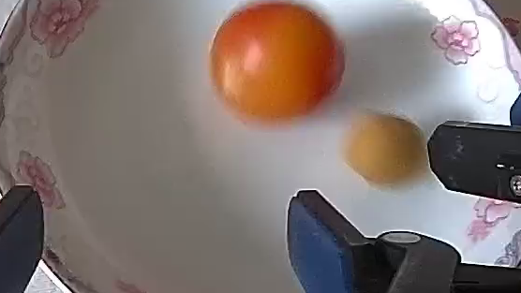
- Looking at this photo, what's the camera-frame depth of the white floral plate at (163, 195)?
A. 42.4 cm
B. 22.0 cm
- B
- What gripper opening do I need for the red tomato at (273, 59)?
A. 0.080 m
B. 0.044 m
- B
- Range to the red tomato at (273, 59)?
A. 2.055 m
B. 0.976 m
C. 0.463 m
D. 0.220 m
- D
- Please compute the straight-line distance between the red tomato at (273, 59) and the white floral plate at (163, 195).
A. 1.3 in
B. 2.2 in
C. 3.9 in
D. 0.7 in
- B
